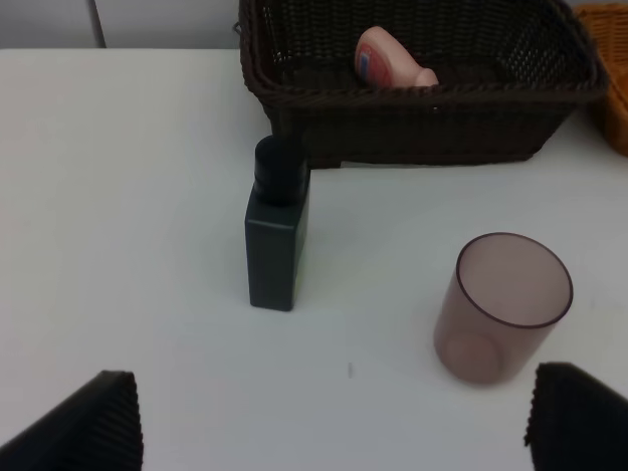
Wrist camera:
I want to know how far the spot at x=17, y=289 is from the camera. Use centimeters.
Approximately 46.6 centimeters.
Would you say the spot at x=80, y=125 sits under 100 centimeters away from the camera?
Yes.
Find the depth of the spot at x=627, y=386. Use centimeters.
Approximately 43.2 centimeters.
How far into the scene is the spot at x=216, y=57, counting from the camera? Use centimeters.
Approximately 67.6 centimeters.
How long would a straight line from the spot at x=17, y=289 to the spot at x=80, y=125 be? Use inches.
Approximately 7.7 inches.
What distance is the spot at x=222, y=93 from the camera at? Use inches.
Approximately 24.9 inches.
